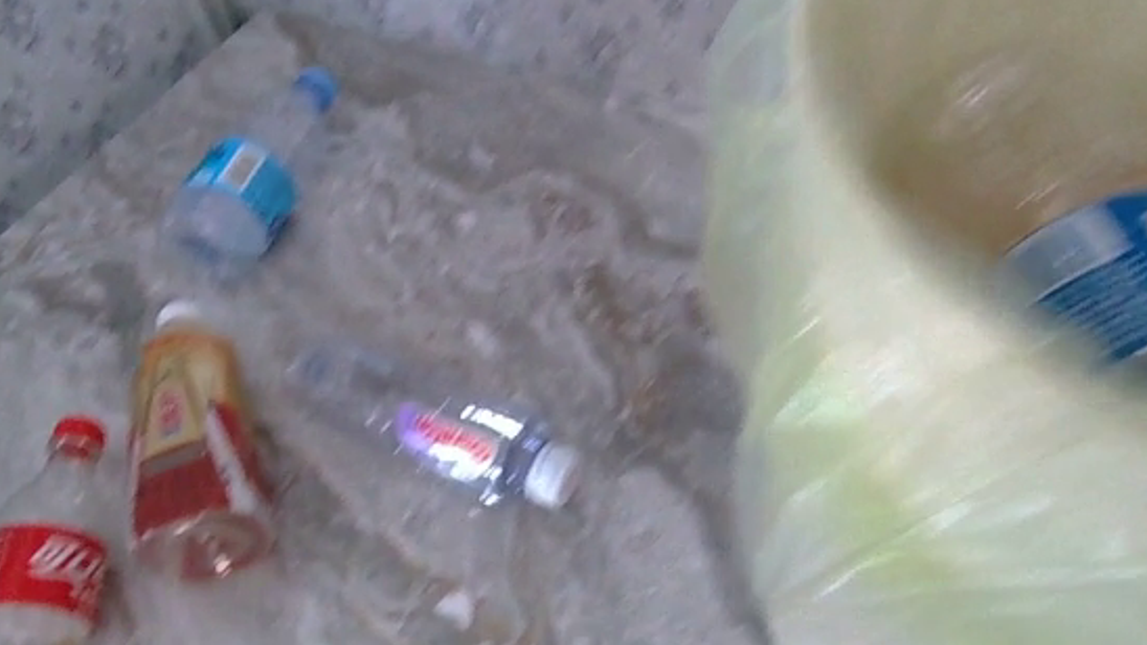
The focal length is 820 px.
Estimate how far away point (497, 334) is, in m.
0.531
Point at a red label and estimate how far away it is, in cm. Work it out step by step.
Location: (36, 564)
Edges: (34, 603), (43, 524)
Size in pixels = sqrt((43 - 34)**2 + (603 - 524)**2) = 80 px
True size ~ 4.2 cm
Distance from the camera = focal length * true size / size in pixels = 820 * 4.2 / 80 = 43.0 cm
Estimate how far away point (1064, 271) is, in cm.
22.5
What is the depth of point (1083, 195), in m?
0.317
